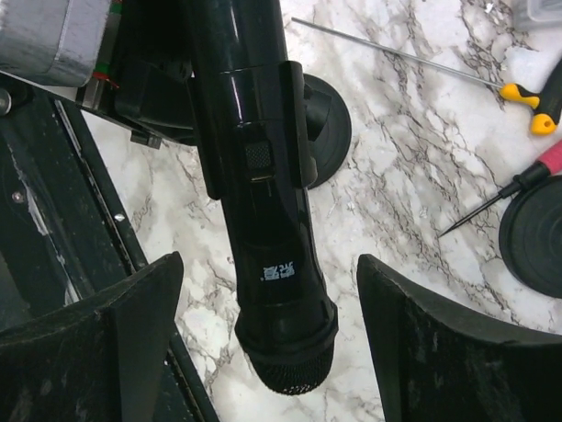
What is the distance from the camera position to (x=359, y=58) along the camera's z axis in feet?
1.107

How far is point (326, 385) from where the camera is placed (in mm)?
363

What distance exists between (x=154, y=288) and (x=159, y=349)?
2.2 centimetres

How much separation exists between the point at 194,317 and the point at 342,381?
16.4 centimetres

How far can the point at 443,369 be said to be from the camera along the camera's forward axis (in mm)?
67

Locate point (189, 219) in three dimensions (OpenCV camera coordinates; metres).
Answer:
(-0.093, 0.008, 0.367)

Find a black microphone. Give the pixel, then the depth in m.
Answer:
[270,222], 0.137 m

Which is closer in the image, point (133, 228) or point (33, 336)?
point (33, 336)

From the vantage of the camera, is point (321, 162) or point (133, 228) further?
point (133, 228)

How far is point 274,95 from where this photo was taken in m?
0.126

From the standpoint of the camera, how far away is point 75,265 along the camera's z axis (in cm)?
38.4

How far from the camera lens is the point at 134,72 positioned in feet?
0.447

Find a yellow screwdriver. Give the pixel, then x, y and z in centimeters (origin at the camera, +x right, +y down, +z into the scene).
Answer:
[536, 96], at (22.4, -10.0, 31.1)

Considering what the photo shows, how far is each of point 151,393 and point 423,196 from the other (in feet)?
0.970

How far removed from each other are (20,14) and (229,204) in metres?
0.082

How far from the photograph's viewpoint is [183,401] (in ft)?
1.245

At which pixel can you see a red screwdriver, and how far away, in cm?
[536, 175], 31.2 cm

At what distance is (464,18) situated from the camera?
1.065 ft

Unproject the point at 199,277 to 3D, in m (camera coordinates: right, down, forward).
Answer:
(-0.084, 0.068, 0.370)

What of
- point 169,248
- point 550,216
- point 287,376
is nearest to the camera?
point 287,376
